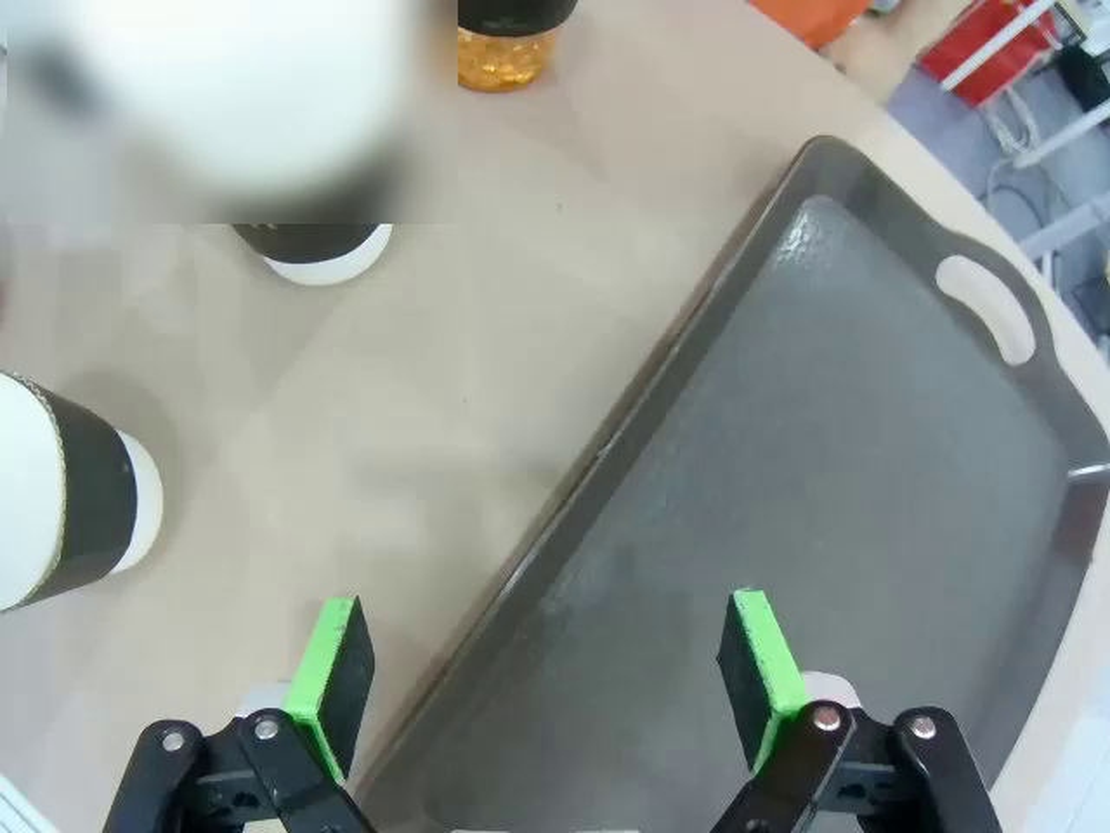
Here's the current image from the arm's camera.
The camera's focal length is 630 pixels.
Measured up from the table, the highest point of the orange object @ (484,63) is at 0.043 m.
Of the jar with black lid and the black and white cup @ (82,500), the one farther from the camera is the jar with black lid.
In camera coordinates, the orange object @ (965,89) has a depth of 1.621 m.
